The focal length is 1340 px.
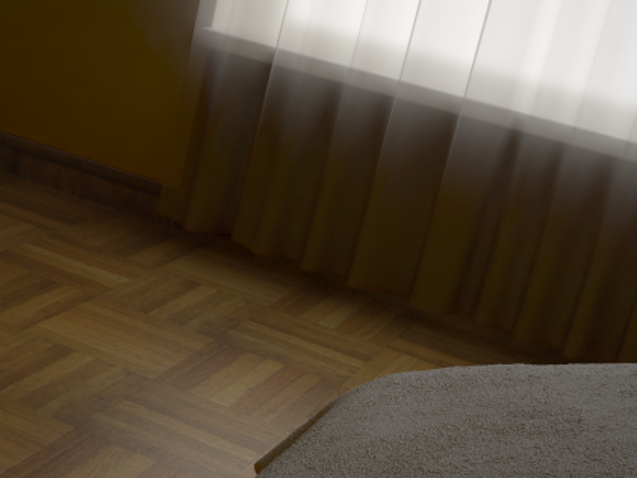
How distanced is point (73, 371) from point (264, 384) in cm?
34

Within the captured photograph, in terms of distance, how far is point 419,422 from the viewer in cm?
131

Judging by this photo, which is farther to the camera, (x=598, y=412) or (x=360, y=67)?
(x=360, y=67)

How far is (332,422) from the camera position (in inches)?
53.7

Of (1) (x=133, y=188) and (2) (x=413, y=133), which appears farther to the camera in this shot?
(1) (x=133, y=188)

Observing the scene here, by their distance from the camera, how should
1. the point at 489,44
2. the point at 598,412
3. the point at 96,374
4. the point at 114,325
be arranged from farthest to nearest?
the point at 489,44 → the point at 114,325 → the point at 96,374 → the point at 598,412

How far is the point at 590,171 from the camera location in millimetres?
2687

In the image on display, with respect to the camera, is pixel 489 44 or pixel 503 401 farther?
pixel 489 44

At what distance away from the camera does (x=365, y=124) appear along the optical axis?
2.83m

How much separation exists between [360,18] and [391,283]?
565mm

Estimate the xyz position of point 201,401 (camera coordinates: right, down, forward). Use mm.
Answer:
(-195, 271, 2231)

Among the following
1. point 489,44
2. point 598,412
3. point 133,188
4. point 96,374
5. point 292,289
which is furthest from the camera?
point 133,188

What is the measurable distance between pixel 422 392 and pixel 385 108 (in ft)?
4.82

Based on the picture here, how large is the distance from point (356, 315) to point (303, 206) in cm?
28

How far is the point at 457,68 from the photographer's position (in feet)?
9.05

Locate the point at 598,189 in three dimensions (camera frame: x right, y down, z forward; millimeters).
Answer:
(546, -98, 2700)

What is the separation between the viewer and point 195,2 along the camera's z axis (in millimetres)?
2993

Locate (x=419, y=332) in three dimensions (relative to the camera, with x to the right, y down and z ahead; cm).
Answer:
(21, 19, 281)

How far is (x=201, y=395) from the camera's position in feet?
7.40

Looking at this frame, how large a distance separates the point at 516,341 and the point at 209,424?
951mm

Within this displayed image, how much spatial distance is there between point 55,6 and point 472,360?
4.22ft

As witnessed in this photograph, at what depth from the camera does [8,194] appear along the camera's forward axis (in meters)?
3.09

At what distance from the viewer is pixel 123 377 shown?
2.25 meters
